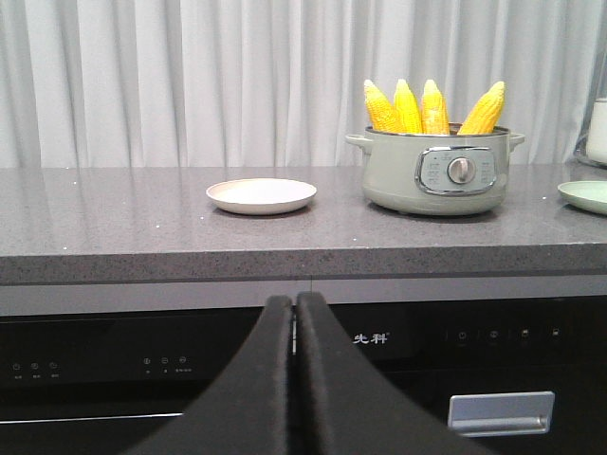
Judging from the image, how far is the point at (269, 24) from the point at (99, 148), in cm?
52.6 cm
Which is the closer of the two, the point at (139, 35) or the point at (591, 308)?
the point at (591, 308)
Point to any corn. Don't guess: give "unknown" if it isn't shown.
(432, 106)
